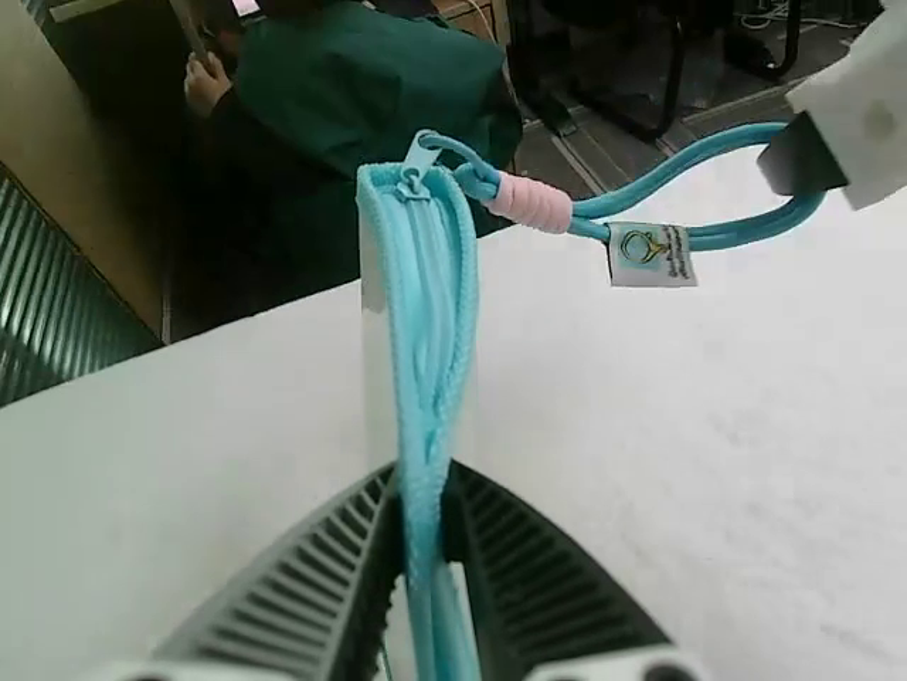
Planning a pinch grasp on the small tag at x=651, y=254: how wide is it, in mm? 31 mm
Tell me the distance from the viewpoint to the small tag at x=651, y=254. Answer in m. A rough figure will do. 0.25 m
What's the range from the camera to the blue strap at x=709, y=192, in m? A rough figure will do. 0.53 m
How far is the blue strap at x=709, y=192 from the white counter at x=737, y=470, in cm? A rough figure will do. 26 cm
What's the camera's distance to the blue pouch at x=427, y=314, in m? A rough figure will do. 0.14 m
